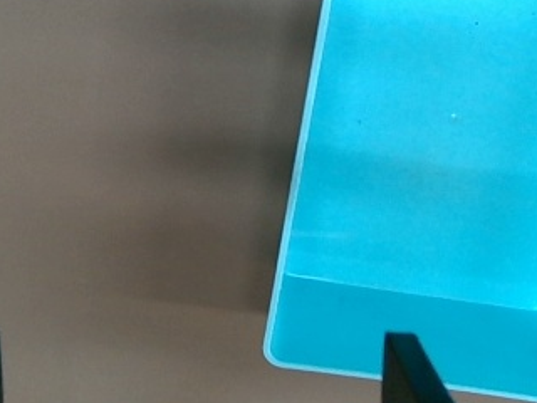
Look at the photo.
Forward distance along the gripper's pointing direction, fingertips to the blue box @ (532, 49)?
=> ~30 centimetres.
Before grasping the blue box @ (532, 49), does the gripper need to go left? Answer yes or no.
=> No.
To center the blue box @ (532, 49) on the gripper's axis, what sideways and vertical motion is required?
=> Right 22 centimetres; up 7 centimetres.
